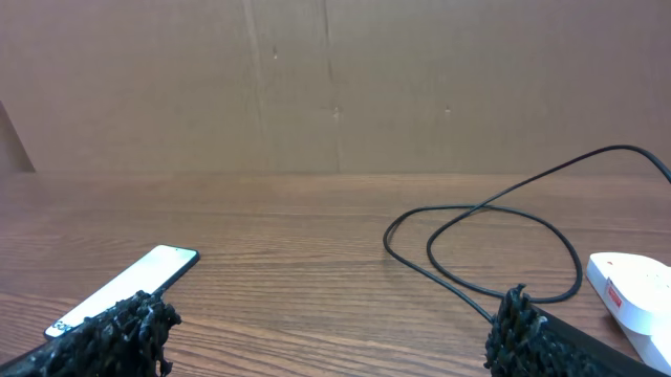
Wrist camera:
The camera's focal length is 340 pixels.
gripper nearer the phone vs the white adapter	The white adapter
